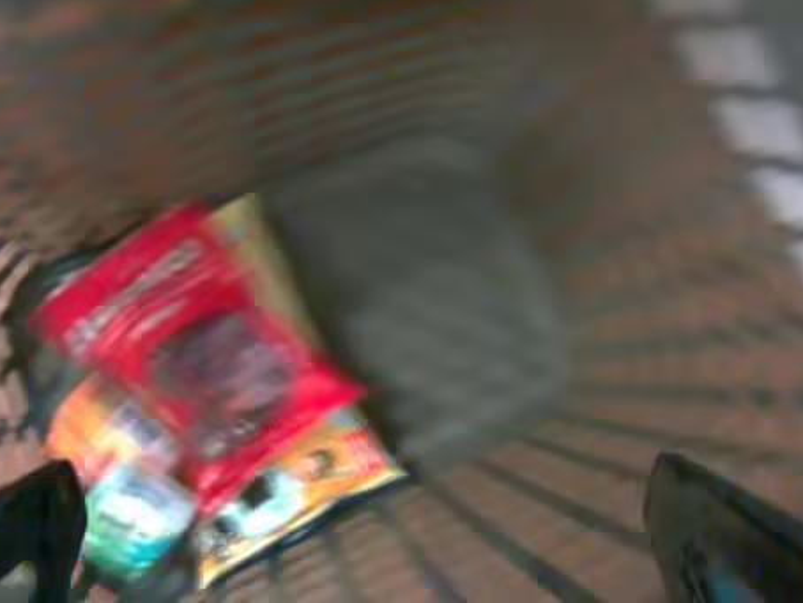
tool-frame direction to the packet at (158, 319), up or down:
down
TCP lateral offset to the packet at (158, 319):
left: 12.3 centimetres
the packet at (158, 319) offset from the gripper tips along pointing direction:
22.2 centimetres
